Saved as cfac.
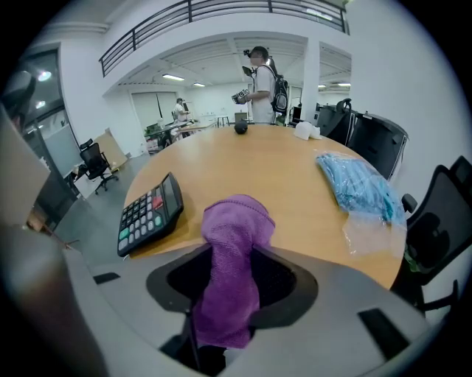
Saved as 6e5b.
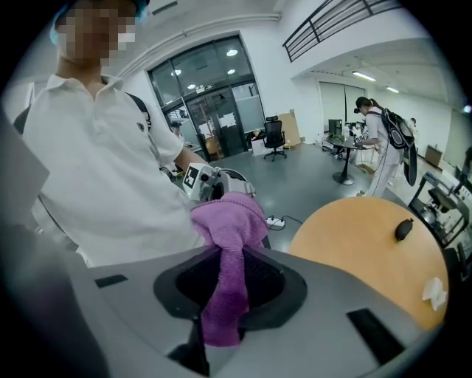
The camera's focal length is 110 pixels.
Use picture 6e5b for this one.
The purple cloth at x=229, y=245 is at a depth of 0.090 m.
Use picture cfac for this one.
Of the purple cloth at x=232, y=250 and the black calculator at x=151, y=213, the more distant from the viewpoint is the black calculator.
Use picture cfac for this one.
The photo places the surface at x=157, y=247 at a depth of 0.138 m.
